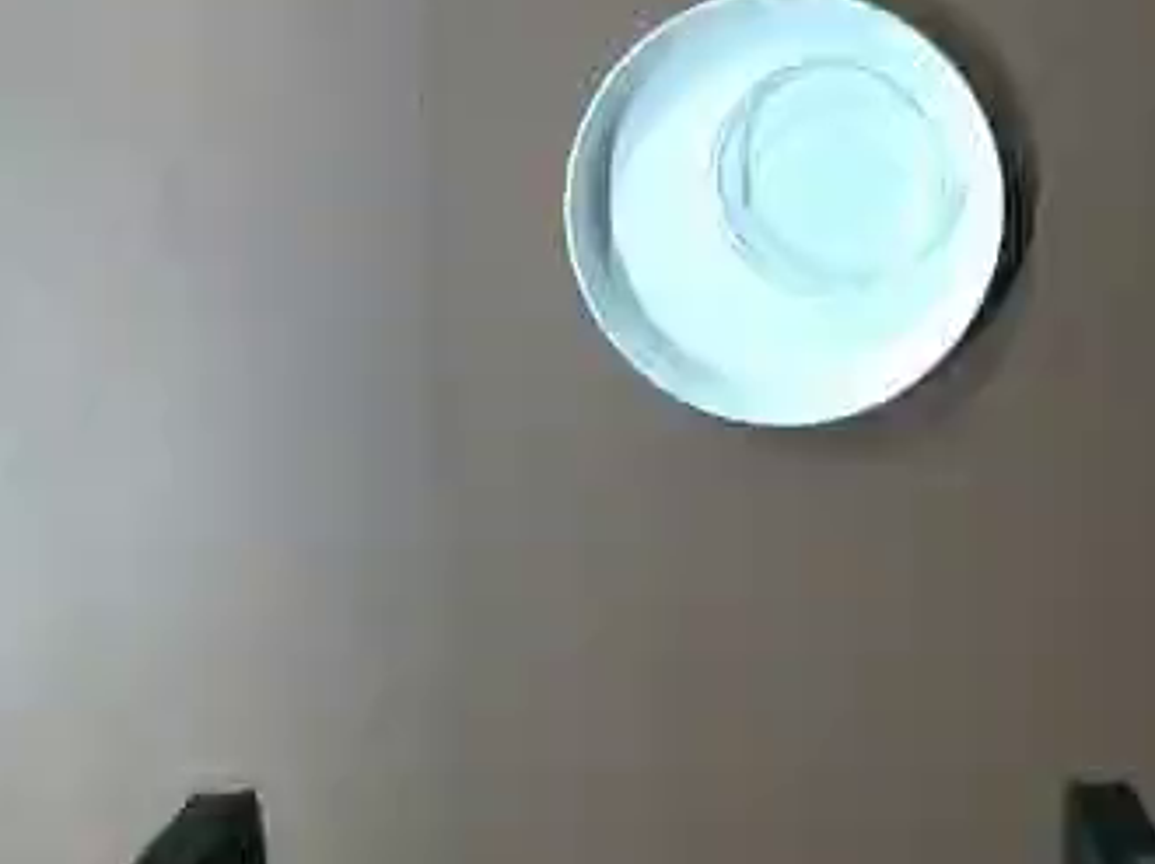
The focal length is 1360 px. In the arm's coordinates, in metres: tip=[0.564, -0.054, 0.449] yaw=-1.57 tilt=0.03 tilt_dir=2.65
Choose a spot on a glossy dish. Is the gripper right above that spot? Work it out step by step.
Glossy dish: at (785, 208)
Going straight down, the gripper lands at: (748, 306)
Error right in the picture ≈ 0.017 m
Error up in the picture ≈ 0.042 m
Picture right, in the arm's axes = (cos(yaw), sin(yaw)) = (cos(-1.57), sin(-1.57)) = (0.001, -1.000)
Picture up, in the arm's axes = (-sin(yaw), cos(yaw)) = (1.000, 0.001)
Move = error right * picture right + error up * picture up = 0.017 * (0.001, -1.000) + 0.042 * (1.000, 0.001) = (0.042, -0.017) m
Target = tip + move = (0.564, -0.054) + (0.042, -0.017) = (0.606, -0.071) m
Length of the move = sqrt(0.042^2 + (-0.017)^2) = 0.045 m
Lined up (within 0.02 m)? 0.045 >= 0.02, so no
